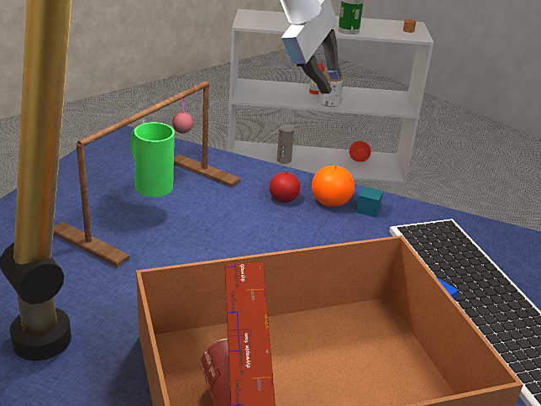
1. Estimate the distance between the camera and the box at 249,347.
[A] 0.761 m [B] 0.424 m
[A]
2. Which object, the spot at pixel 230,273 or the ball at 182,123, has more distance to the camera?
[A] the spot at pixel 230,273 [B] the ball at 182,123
[B]
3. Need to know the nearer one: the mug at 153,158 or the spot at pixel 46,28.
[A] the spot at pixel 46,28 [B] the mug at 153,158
[A]
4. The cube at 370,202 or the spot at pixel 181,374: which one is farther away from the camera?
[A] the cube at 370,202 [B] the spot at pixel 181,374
[A]
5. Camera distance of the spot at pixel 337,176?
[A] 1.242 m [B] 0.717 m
[A]
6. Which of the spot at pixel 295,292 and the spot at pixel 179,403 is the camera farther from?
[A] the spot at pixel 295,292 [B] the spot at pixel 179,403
[A]
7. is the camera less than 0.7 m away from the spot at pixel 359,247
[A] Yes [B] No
[B]
